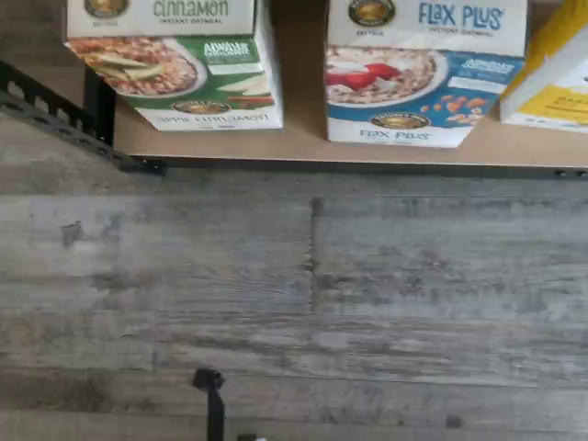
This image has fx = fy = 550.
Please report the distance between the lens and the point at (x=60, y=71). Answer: 25.9 in
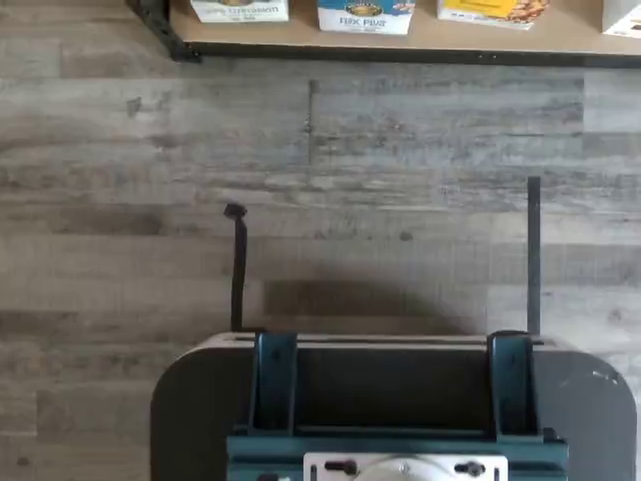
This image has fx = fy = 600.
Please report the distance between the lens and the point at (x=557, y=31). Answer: 33.8 in
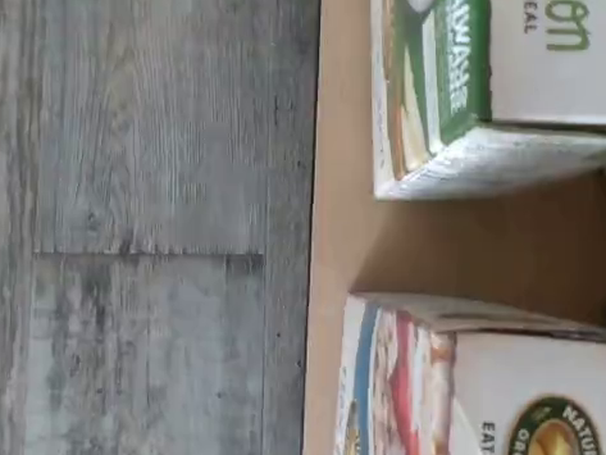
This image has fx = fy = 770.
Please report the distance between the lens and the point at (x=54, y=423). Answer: 17.6 in
